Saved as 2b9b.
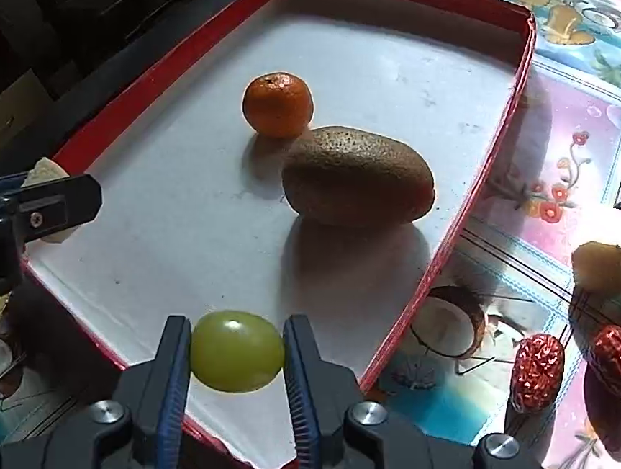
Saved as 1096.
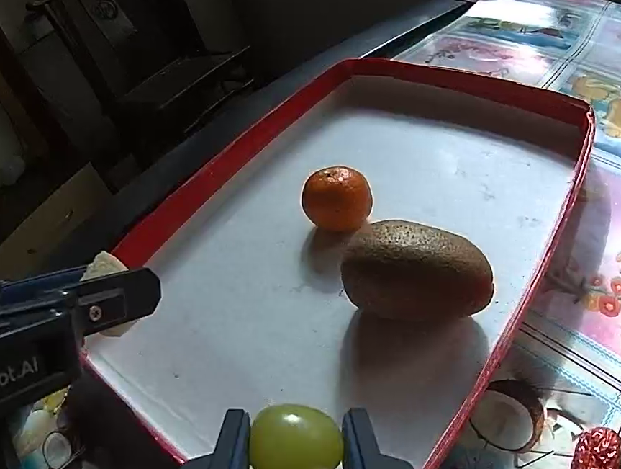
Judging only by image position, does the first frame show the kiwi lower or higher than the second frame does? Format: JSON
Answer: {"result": "higher"}
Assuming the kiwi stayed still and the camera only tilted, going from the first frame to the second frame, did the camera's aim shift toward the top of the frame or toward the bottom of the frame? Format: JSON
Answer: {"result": "toward the top of the frame"}
